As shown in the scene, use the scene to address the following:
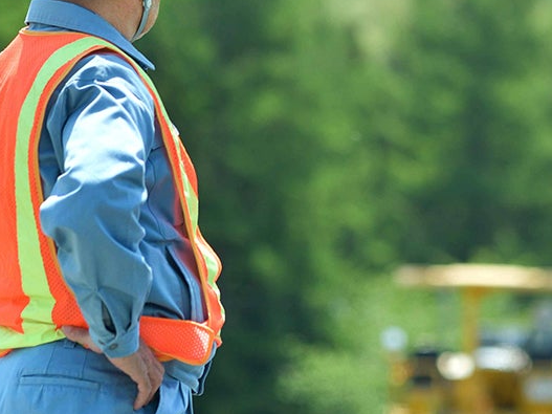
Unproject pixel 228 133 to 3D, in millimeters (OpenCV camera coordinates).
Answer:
(-1128, -1759, 61792)

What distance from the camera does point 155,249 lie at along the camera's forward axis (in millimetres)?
4980

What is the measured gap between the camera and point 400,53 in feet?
241

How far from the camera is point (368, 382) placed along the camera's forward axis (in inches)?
2425

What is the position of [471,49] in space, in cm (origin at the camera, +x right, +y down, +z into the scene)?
(539, -432, 7049)

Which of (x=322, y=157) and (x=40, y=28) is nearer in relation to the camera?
(x=40, y=28)

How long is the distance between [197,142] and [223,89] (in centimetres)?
147

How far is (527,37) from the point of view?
7086 cm

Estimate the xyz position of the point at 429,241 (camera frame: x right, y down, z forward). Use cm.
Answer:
(434, 97, 7219)

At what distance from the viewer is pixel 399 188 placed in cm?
7116

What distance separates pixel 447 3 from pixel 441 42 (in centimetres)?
116

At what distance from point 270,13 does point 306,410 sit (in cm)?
977

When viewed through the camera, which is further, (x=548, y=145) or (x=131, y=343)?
(x=548, y=145)

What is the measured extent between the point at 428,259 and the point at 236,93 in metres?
12.1

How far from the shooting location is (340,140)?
6265 centimetres

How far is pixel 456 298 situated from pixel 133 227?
65.5 m

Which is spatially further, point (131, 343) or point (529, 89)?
point (529, 89)

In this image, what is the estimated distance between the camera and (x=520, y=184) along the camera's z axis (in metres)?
70.6

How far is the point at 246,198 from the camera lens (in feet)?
207

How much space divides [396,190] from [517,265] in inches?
160

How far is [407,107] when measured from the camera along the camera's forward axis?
71217 mm
